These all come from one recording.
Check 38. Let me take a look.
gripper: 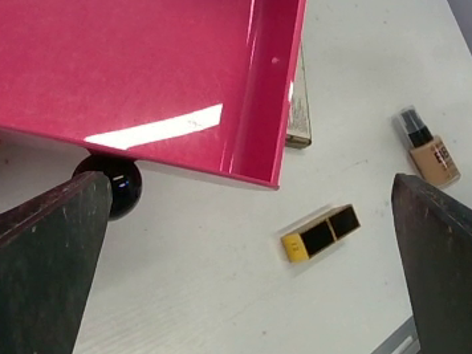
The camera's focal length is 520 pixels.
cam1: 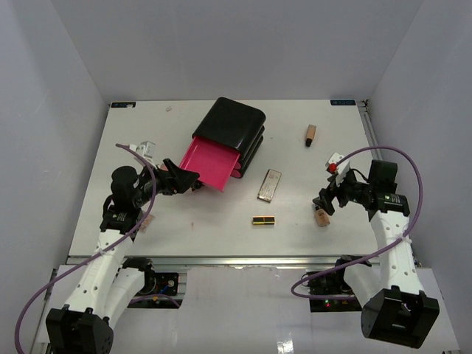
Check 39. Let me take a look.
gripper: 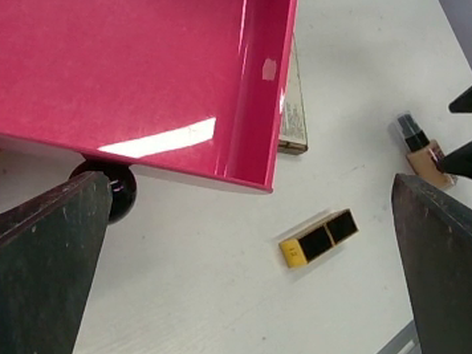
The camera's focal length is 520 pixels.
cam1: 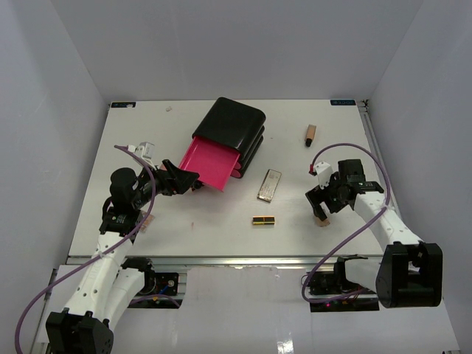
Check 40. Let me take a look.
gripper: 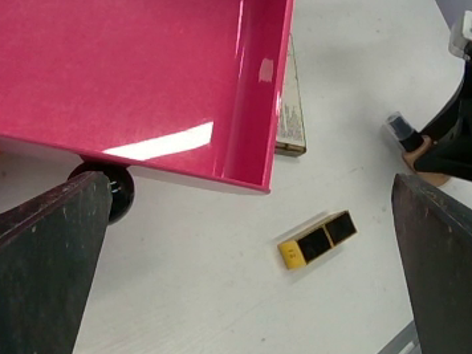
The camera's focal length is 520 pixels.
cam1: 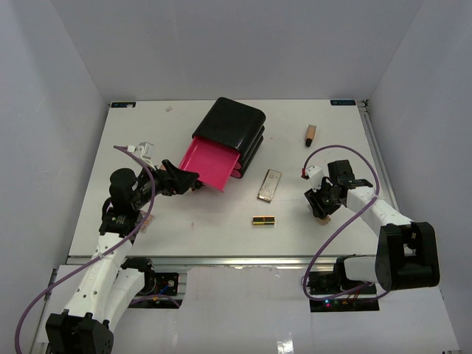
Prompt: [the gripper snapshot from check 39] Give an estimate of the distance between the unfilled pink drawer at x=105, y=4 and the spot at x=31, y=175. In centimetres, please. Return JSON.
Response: {"answer_cm": 13}

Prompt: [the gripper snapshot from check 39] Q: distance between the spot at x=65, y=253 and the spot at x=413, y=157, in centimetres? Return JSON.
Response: {"answer_cm": 50}

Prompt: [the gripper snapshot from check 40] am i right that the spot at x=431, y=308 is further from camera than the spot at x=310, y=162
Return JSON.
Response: {"answer": false}

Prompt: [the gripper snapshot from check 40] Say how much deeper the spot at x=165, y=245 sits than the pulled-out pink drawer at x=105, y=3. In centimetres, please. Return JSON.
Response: {"answer_cm": 12}

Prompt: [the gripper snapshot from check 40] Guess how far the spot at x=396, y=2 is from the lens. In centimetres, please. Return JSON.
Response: {"answer_cm": 68}

